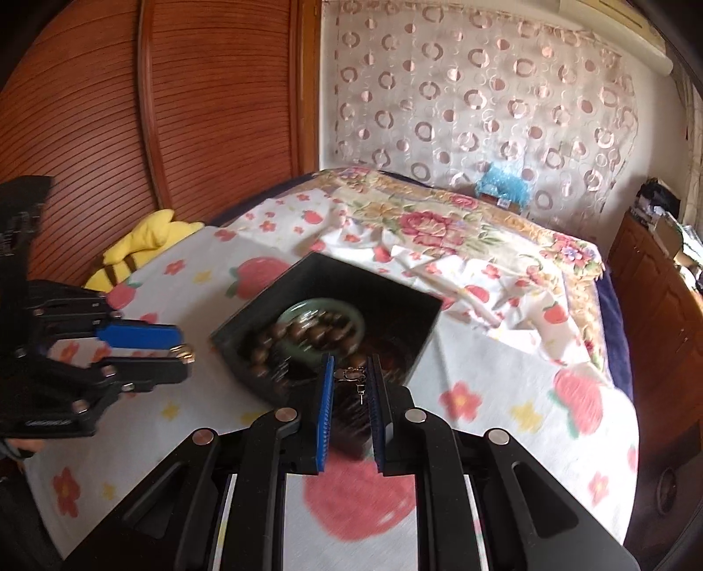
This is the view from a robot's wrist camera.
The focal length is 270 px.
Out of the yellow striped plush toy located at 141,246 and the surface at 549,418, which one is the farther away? yellow striped plush toy located at 141,246
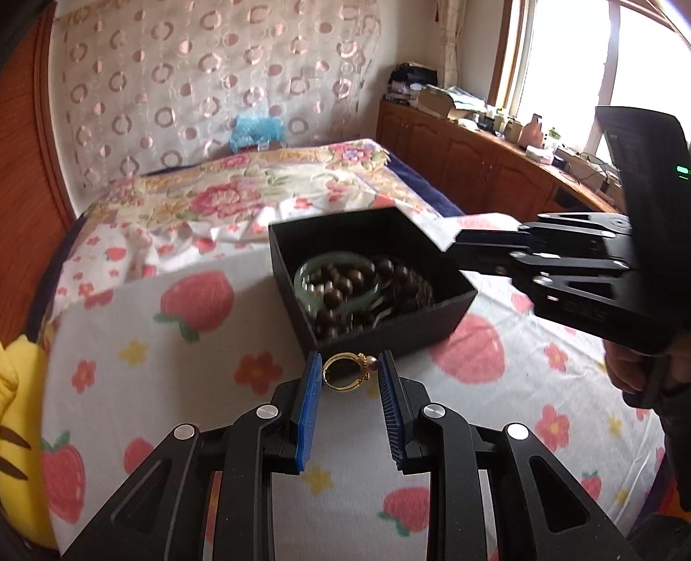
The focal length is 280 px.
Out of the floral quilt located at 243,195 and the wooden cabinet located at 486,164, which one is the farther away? wooden cabinet
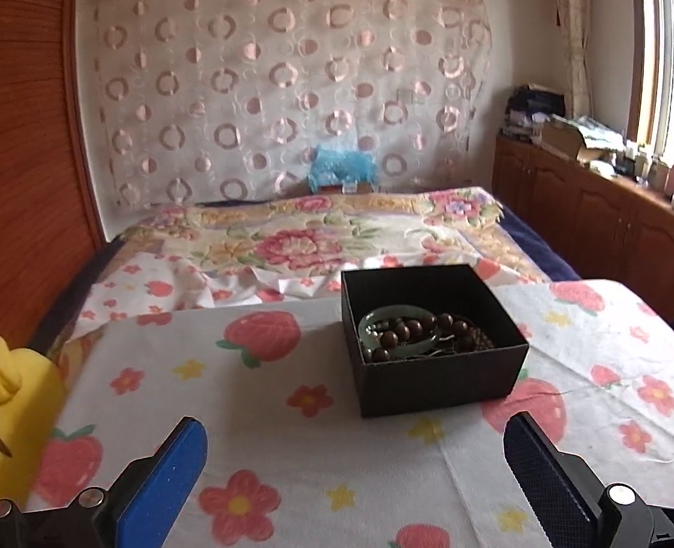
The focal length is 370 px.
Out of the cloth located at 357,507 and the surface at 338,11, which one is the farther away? surface at 338,11
